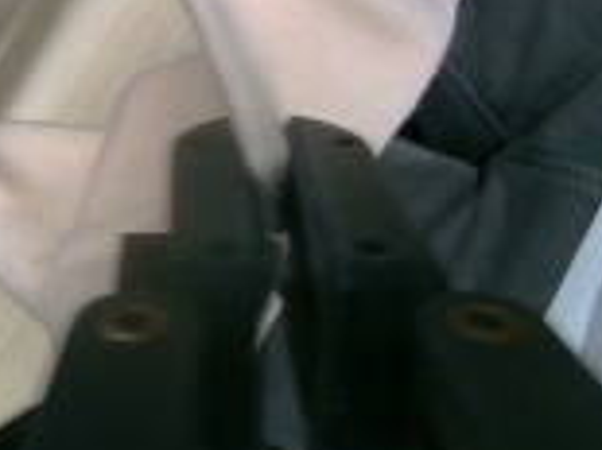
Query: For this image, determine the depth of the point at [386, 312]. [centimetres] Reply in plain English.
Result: In camera coordinates, the point at [386, 312] has a depth of 8.4 cm.
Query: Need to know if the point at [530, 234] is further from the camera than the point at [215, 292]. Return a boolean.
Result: True
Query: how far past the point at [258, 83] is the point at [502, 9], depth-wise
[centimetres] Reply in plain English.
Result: The camera's distance to the point at [502, 9] is greater than its distance to the point at [258, 83] by 33.0 cm.
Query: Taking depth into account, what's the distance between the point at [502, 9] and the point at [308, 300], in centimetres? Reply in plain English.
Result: The 3D distance between the point at [502, 9] and the point at [308, 300] comes to 40.7 cm.
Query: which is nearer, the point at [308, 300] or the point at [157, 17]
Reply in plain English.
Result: The point at [308, 300] and the point at [157, 17] differ in depth, and the closer of them is the point at [308, 300].
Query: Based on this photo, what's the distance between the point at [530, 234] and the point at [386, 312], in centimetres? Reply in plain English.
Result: In the real scene, the point at [530, 234] and the point at [386, 312] are separated by 38.3 cm, point to point.
